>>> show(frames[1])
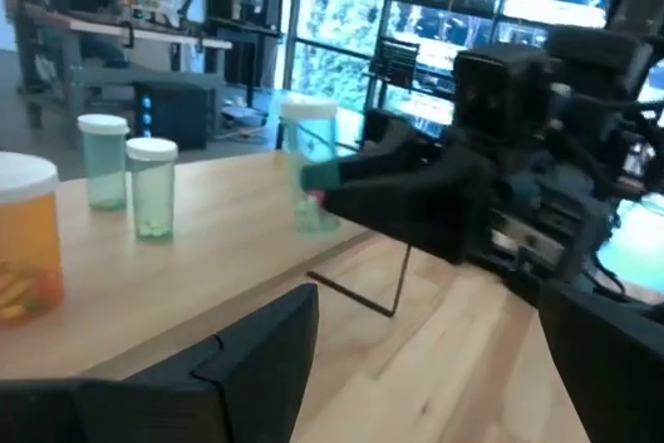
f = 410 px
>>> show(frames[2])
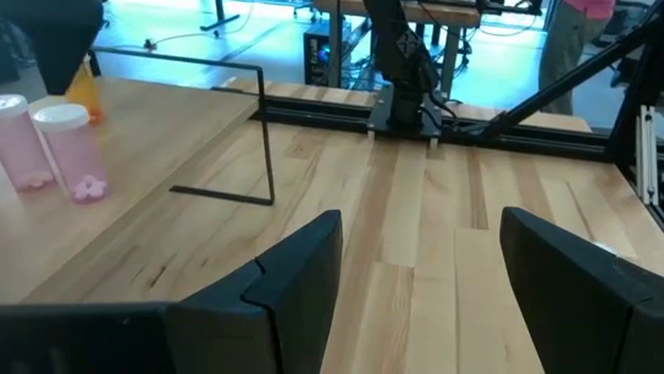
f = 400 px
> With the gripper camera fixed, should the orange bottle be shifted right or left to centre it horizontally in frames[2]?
Right
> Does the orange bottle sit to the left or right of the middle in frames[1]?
Left
